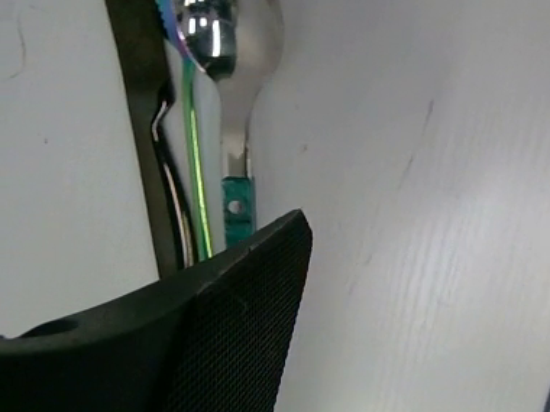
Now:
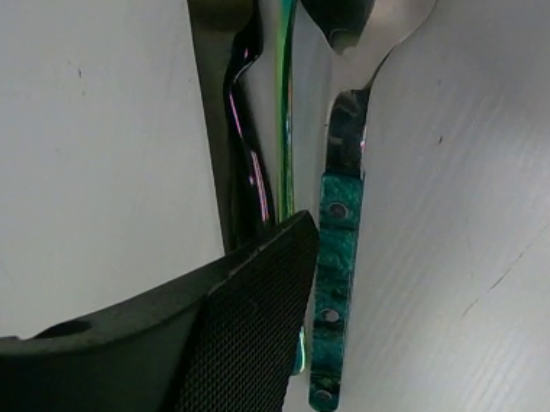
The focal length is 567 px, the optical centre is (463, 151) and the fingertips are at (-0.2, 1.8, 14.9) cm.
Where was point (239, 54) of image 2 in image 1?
[160, 105]
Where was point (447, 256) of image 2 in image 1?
[326, 239]
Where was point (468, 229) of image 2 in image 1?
[337, 213]
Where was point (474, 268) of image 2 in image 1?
[348, 246]
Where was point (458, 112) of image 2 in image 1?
[314, 126]
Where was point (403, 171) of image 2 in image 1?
[282, 174]
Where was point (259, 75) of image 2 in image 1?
[173, 117]
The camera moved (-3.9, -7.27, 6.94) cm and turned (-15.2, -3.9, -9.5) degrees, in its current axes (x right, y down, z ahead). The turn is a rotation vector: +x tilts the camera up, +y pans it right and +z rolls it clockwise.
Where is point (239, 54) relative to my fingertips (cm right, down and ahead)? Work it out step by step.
In image 1: (160, 105)
Lens distortion: small
Without the rotation = (160, 105) rotated by (15.2, 3.9, 9.5) degrees = (214, -98)
Shift in y = -98 − 54 = -152 px
Pixels from centre = -98 − 151 = -249 px
Depth = (focal length × move down − pixels from centre × move ahead) ÷ shift = (567 × (-7.27) − (-249) × 6.94) ÷ (-152) = (-4122.09 − (-1728.06)) ÷ (-152) = -2394.03 ÷ (-152) = 15.8 cm
Right of the camera = (x − centre x) × depth ÷ focal length = (239 − 463) × 15.8 ÷ 567 = -6.2 cm
Down from the camera = (y − centre y) × depth ÷ focal length = (54 − 151) × 15.8 ÷ 567 = -2.7 cm
Offset = (right, down, depth) − fingertips = (-6.2, -2.7, 15.8) − (-0.2, 1.8, 14.9) = (-6.0, -4.5, 0.9) cm
Is that point where the fingertips would close? no
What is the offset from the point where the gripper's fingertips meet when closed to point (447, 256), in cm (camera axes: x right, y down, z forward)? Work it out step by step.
In image 1: (326, 239)
Lens distortion: small
Without the rotation = (326, 239) rotated by (15.2, 3.9, 9.5) degrees = (366, 68)
Shift in y = 68 − 256 = -188 px
Pixels from centre = 68 − 151 = -83 px
Depth = (focal length × move down − pixels from centre × move ahead) ÷ shift = (567 × (-7.27) − (-83) × 6.94) ÷ (-188) = (-4122.09 − (-576.02)) ÷ (-188) = -3546.07 ÷ (-188) = 18.9 cm
Right of the camera = (x − centre x) × depth ÷ focal length = (447 − 463) × 18.9 ÷ 567 = -0.5 cm
Down from the camera = (y − centre y) × depth ÷ focal length = (256 − 151) × 18.9 ÷ 567 = 3.5 cm
Offset = (right, down, depth) − fingertips = (-0.5, 3.5, 18.9) − (-0.2, 1.8, 14.9) = (-0.3, 1.7, 4.0) cm
Is that point where the fingertips would close? no
